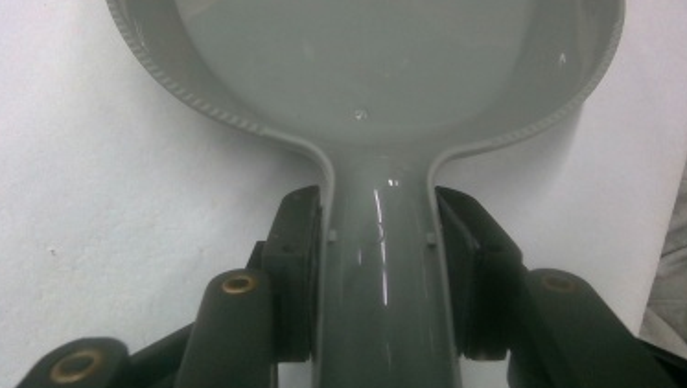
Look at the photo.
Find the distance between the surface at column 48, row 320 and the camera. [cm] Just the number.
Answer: 11.1
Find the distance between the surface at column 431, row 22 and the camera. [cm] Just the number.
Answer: 15.4
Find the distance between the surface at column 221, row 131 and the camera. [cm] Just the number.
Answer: 13.5
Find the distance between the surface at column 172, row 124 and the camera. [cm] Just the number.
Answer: 13.8
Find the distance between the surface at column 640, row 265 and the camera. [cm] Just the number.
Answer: 13.4
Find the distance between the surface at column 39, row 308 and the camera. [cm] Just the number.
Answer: 11.2
